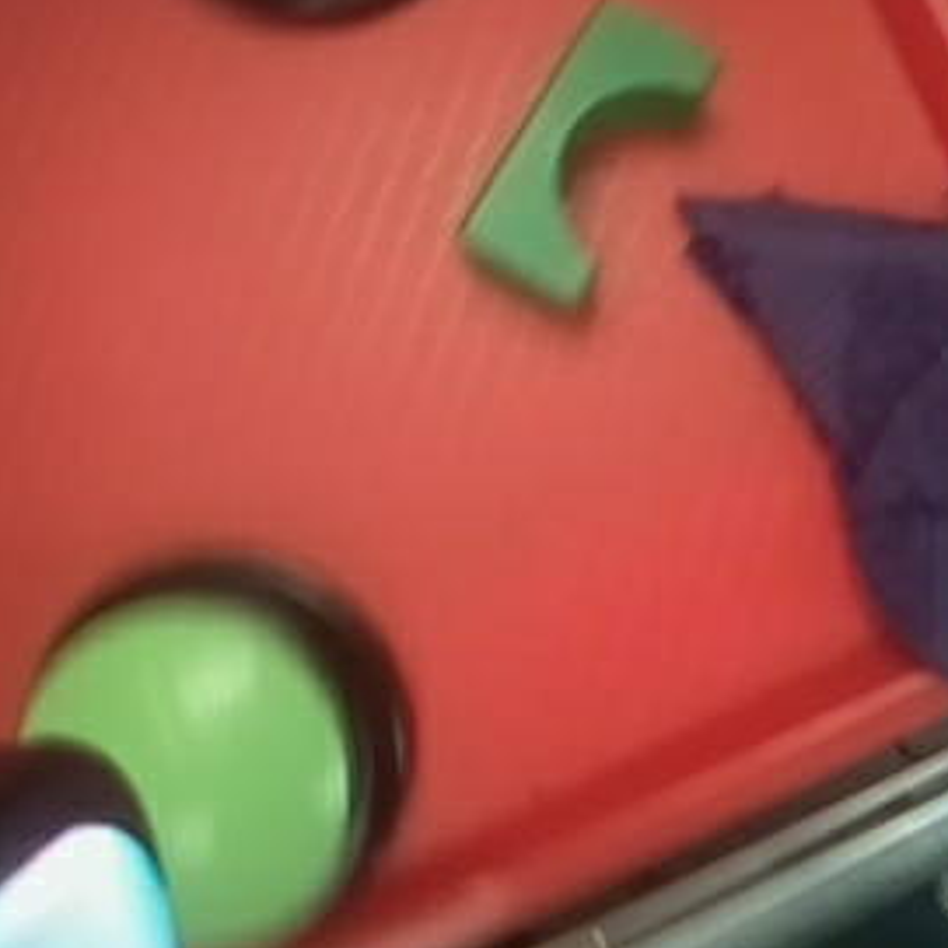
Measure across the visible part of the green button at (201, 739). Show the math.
Physical size ≈ 7.5 cm
Edge pixels: (107, 612), (324, 904)
Size in the image = √((324 - 107)² + (904 - 612)²) = 364 px
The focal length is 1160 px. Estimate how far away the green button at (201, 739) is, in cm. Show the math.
Distance = focal length · physical size / size in the image = 1160 · 7.5 / 364 = 23.9 cm
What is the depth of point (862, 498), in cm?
24.9
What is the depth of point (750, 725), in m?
0.257
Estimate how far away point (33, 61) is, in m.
0.270
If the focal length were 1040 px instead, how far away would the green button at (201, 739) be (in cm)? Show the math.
Distance = focal length · physical size / size in the image = 1040 · 7.5 / 364 = 21.4 cm
